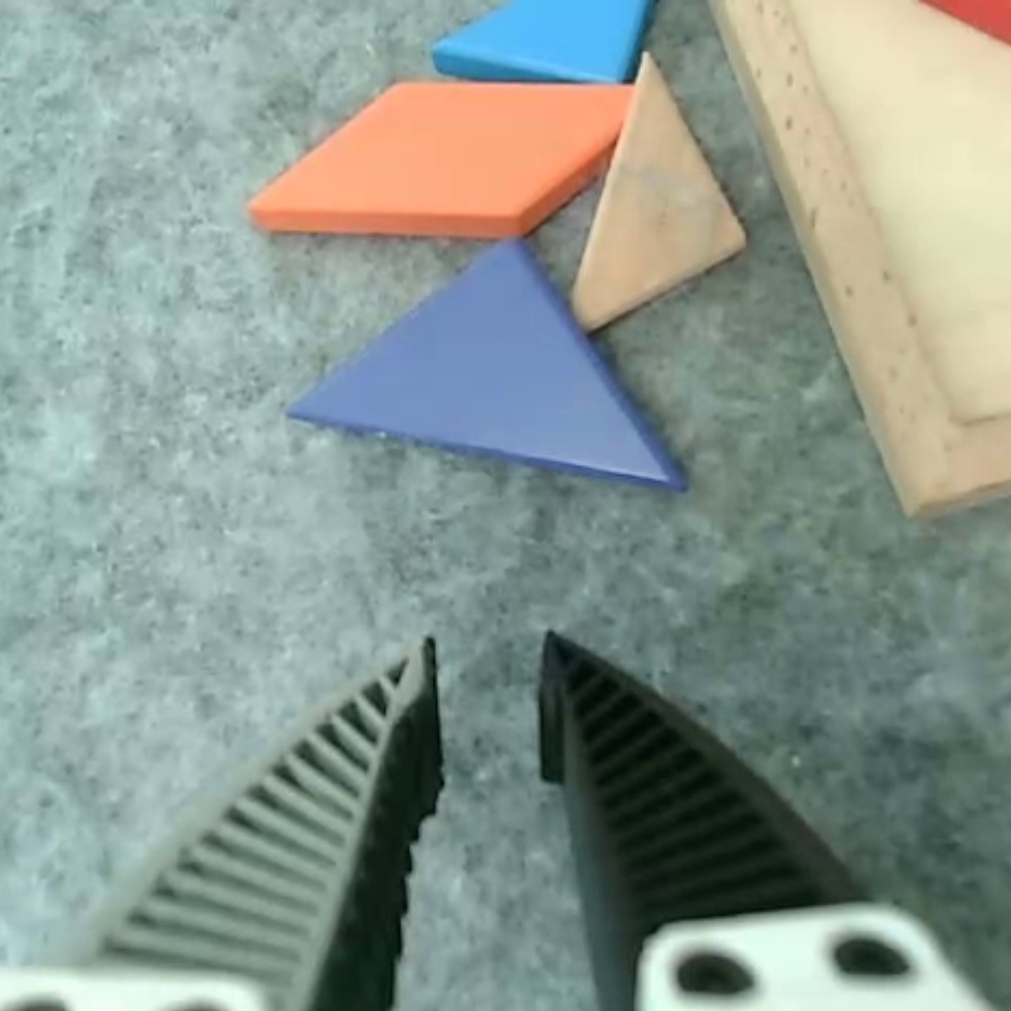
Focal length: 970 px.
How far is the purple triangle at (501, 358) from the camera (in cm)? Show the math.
True size ≈ 3.4 cm
Edges: (485, 455), (522, 243)
Size in pixels = √((522 − 485)² + (455 − 243)²) = 215 px
Distance = focal length × true size ÷ size in pixels = 970 × 3.4 ÷ 215 = 15.3 cm
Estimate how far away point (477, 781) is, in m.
0.15
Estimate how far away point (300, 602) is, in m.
0.16
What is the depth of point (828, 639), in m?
0.15
